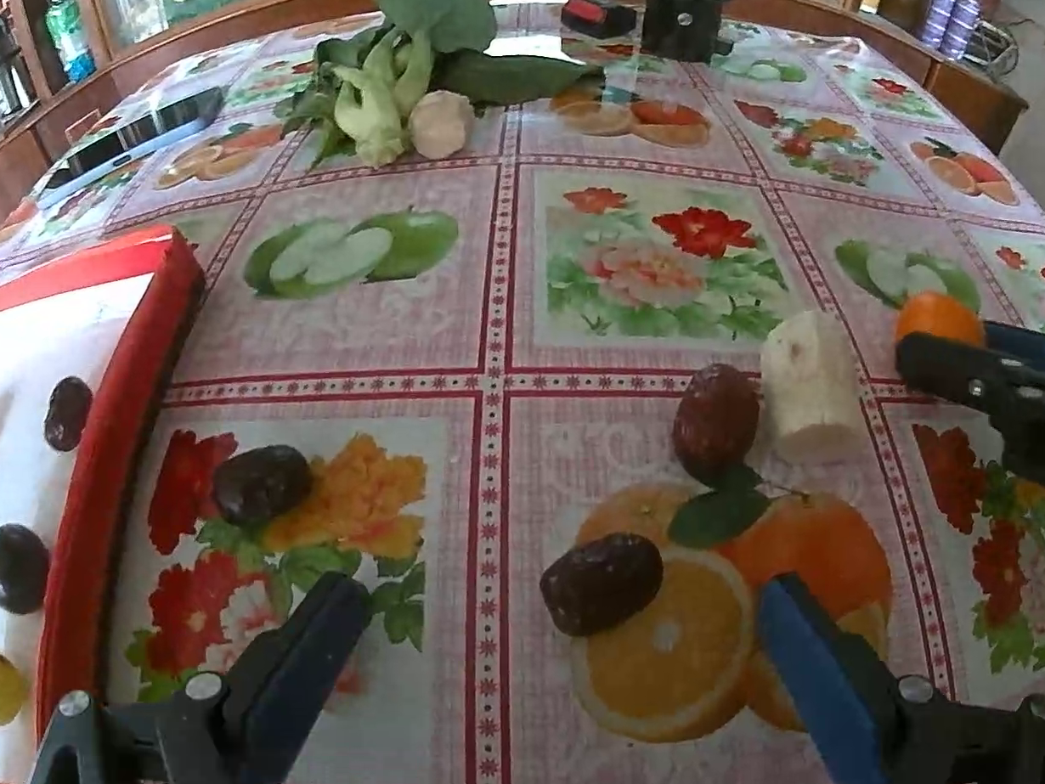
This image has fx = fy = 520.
[request] Does the width of the dark fruit at (607,579) exceed 5 cm? (Y/N)
[reply] N
[request] Identify whichever of the fruit-print cloth at (483,338) and the dark fruit at (607,579) lies farther from the camera.
[reply] the fruit-print cloth
[request] i need the depth for the small orange at (937,314)
[reply] 13.8 cm
